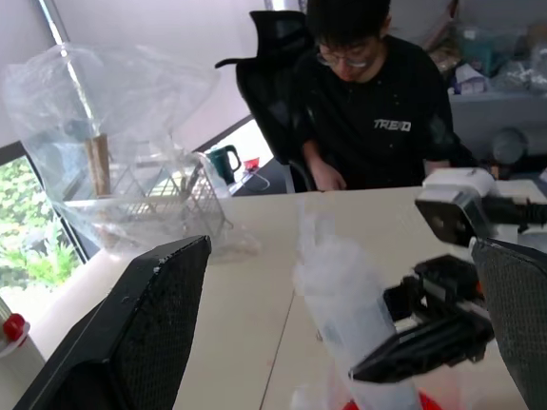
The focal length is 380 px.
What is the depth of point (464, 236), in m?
0.241
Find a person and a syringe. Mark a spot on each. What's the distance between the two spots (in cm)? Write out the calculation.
Person: at (371, 86), depth ≈ 90.4 cm
Syringe: at (353, 324), depth ≈ 20.9 cm
Offset across the image ≈ 40.7 cm
Depth offset = 90.4 - 20.9 = 69.5 cm
Straight-line distance = sqrt(offset across the image^2 + depth offset^2) = sqrt(40.7^2 + 69.5^2) = 80.5 cm
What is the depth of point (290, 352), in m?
0.412
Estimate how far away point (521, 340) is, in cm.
7.9
